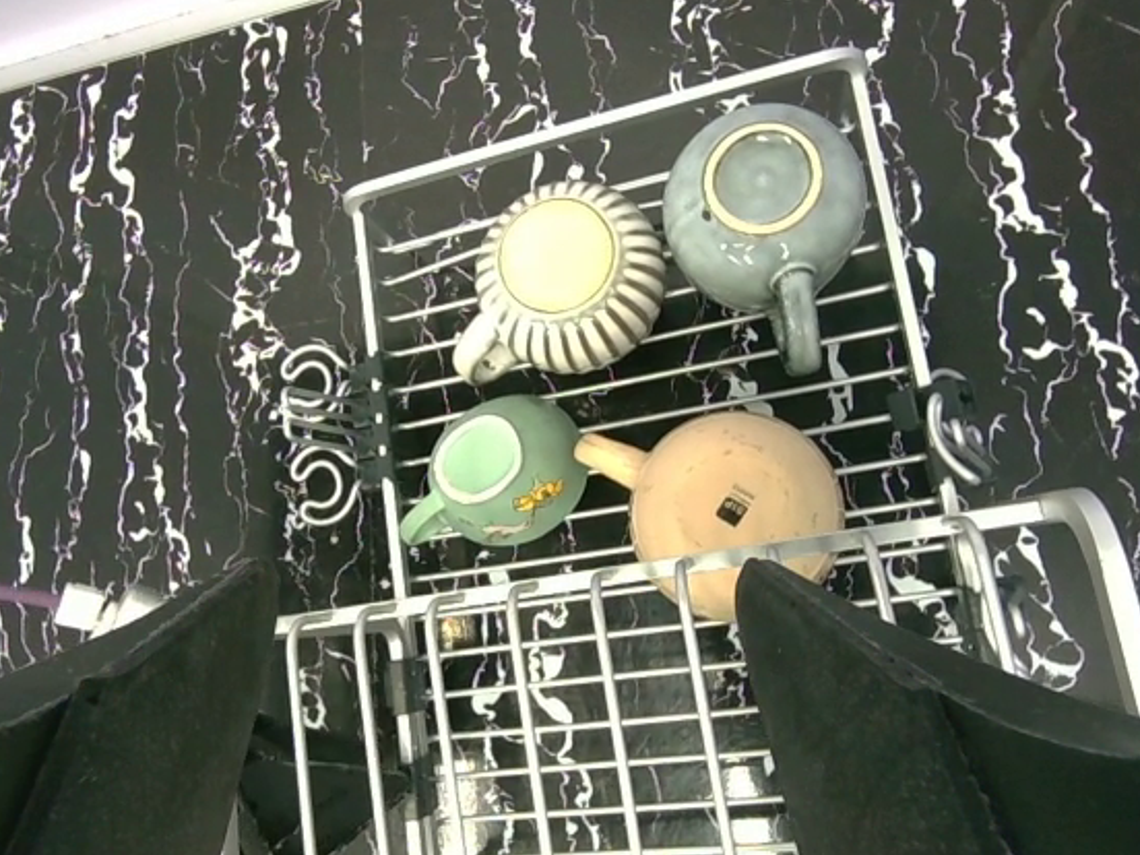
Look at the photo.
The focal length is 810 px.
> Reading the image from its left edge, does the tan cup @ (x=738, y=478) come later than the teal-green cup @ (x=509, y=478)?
yes
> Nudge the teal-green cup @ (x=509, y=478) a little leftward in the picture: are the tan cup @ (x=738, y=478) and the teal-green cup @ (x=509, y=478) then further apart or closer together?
further apart
